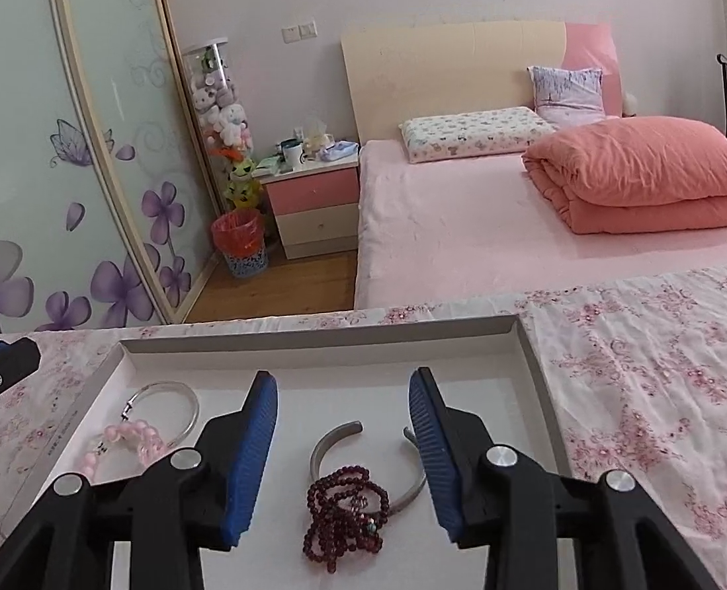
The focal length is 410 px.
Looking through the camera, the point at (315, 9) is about 167 cm away.
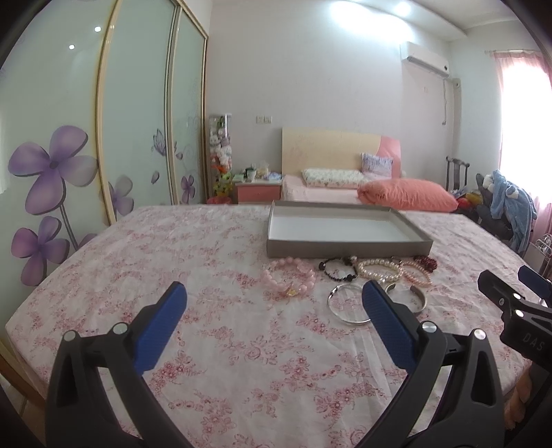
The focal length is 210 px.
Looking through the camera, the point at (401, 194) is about 121 cm away.
